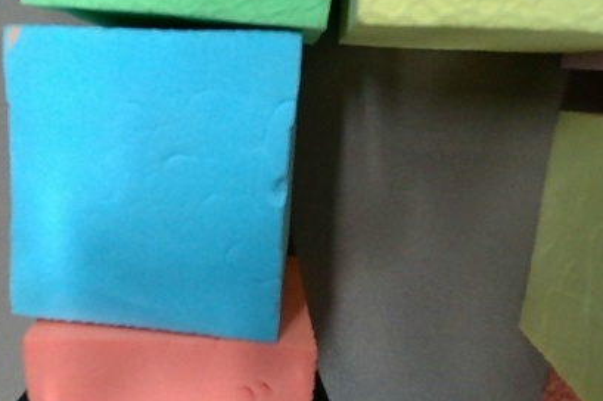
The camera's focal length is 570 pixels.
- With 12 o'clock as straight ahead, which is closer to the direction of the light blue block at pixel (x=152, y=134) for a viewer at the camera looking where it looks: 9 o'clock or 3 o'clock?
- 9 o'clock
- For the light blue block at pixel (x=152, y=134) to come late in a sideways sweep across the picture, which side should the sweep start on, right or left?
- right
